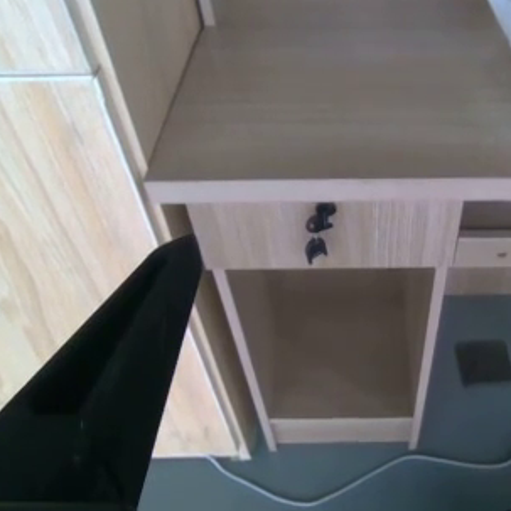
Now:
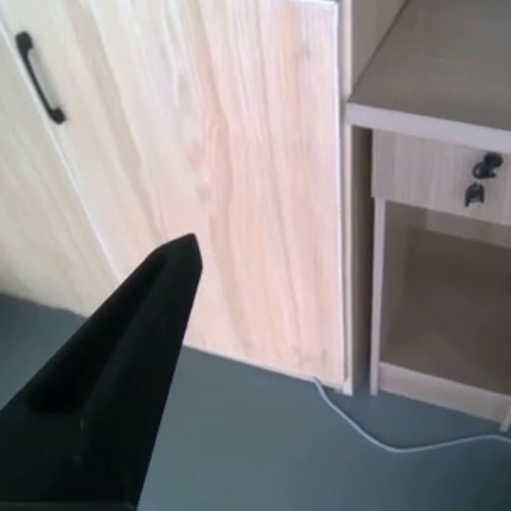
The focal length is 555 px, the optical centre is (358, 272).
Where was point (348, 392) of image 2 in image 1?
[245, 456]
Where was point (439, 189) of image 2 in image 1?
[277, 249]
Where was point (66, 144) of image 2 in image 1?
out of view
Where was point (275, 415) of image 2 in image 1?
[171, 507]
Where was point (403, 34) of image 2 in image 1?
[198, 81]
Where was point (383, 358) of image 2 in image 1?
[273, 414]
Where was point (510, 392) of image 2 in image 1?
[409, 413]
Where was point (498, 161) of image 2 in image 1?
[331, 209]
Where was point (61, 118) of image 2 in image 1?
out of view
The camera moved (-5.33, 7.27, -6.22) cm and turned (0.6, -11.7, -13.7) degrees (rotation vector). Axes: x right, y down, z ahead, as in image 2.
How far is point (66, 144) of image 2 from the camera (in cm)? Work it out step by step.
Same point in image 1: out of view, so can't triangulate
Depth by eye ≈ 76.8 cm
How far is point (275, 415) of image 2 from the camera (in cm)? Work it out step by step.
Same point in image 1: (171, 507)
Lens distortion: small
Without the rotation = (171, 507) rotated by (-0.6, 11.7, 13.7) degrees = (242, 465)
Shift in y = 465 − 415 = 50 px
Pixels from centre = 465 − 272 = 193 px
Depth = (focal length × move down − pixels from centre × move ahead) / shift = (555 × 7.27 − 193 × (-6.22)) / 50 = (4034.85 − (-1200.46)) / 50 = 5235.31 / 50 = 104.7 cm
